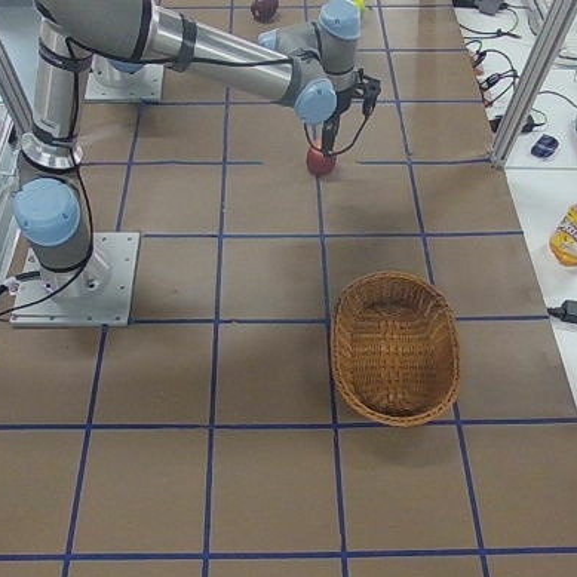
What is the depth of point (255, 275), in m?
1.244
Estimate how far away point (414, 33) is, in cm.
169.9
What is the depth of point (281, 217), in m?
1.327
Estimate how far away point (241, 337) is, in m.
1.157
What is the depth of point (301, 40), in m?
1.000
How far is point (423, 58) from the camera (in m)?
1.632
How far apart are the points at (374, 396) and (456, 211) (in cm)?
56.0
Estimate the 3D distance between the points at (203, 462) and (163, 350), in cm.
26.0
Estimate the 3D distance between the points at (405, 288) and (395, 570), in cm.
56.1
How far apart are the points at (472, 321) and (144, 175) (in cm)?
87.2
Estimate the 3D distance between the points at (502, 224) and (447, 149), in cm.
28.1
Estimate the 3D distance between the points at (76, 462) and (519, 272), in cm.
102.6
